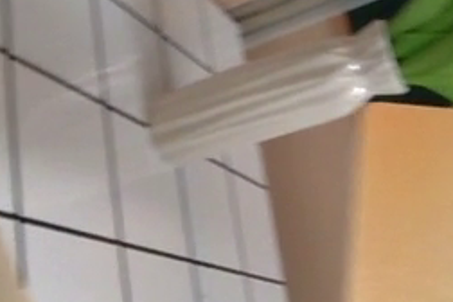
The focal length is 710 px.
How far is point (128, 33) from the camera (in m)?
0.562
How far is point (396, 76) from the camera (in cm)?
46.8
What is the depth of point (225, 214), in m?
0.630
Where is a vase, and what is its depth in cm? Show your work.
Pixel: (299, 88)
Edges: (152, 135), (393, 58)
Size in pixels = √((393 - 152)² + (135 - 58)²) = 253 px
Real size ≈ 18.2 cm
Depth = focal length × real size / size in pixels = 710 × 18.2 / 253 = 51.1 cm
